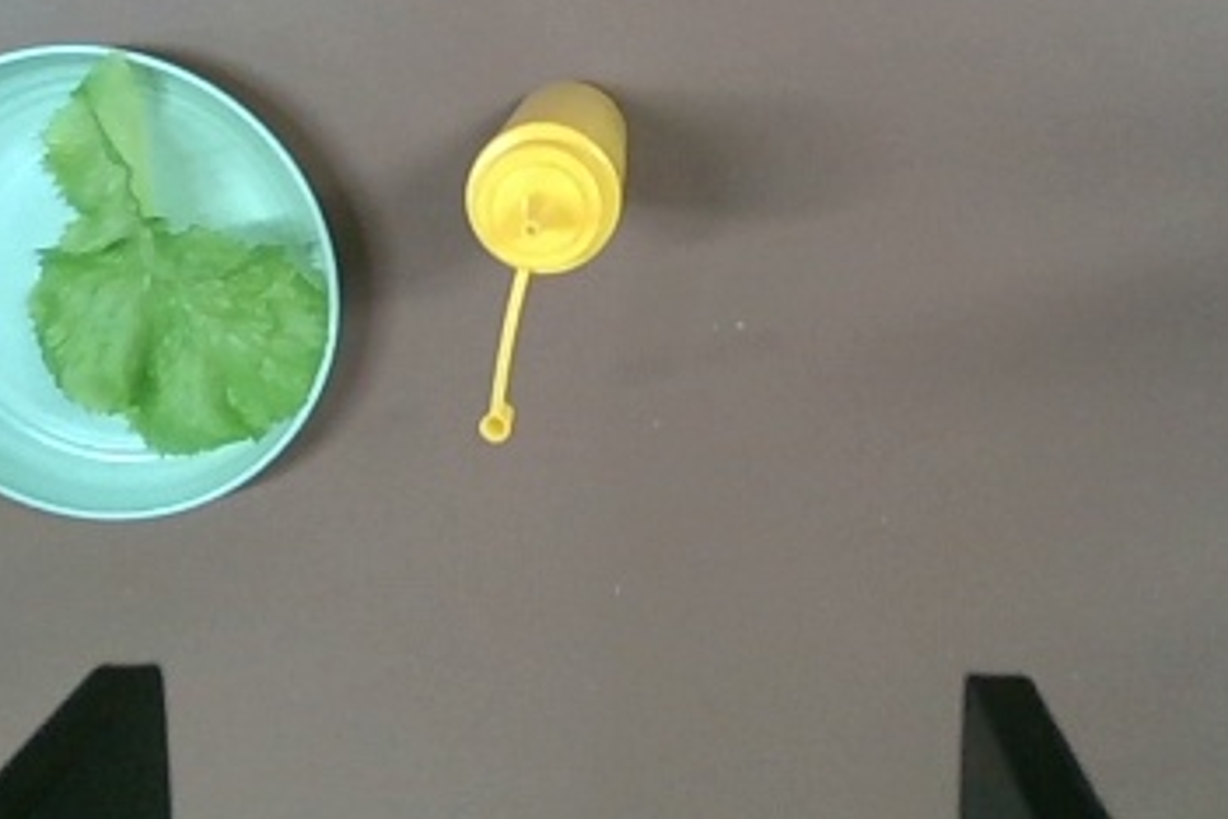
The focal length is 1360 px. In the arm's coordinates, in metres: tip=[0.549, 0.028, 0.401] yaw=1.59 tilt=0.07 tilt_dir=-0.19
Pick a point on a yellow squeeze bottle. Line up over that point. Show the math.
Yellow squeeze bottle: at (544, 190)
Going straight down, the gripper lands at: (643, 181)
Offset right in the picture ≈ -0.027 m
Offset up in the picture ≈ 0.021 m
Picture right, in the arm's axes = (cos(yaw), sin(yaw)) = (cos(1.59), sin(1.59)) = (-0.019, 1.000)
Picture up, in the arm's axes = (-sin(yaw), cos(yaw)) = (-1.000, -0.019)
Move = offset right * picture right + offset up * picture up = -0.027 * (-0.019, 1.000) + 0.021 * (-1.000, -0.019) = (-0.020, -0.027) m
New position = tip + move = (0.549, 0.028) + (-0.020, -0.027) = (0.529, 0.001) m
Length of the move = sqrt((-0.020)^2 + (-0.027)^2) = 0.034 m
Lined up already (within 0.02 m)? 0.034 >= 0.02, so no
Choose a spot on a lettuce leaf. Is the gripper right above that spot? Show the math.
Lettuce leaf: at (187, 330)
Going straight down, the gripper lands at: (643, 181)
Offset right in the picture ≈ -0.189 m
Offset up in the picture ≈ -0.057 m
Picture right, in the arm's axes = (cos(yaw), sin(yaw)) = (cos(1.59), sin(1.59)) = (-0.019, 1.000)
Picture up, in the arm's axes = (-sin(yaw), cos(yaw)) = (-1.000, -0.019)
Move = offset right * picture right + offset up * picture up = -0.189 * (-0.019, 1.000) + (-0.057) * (-1.000, -0.019) = (0.061, -0.188) m
New position = tip + move = (0.549, 0.028) + (0.061, -0.188) = (0.610, -0.160) m
Length of the move = sqrt(0.061^2 + (-0.188)^2) = 0.198 m
Lined up (within 0.02 m)? 0.198 >= 0.02, so no
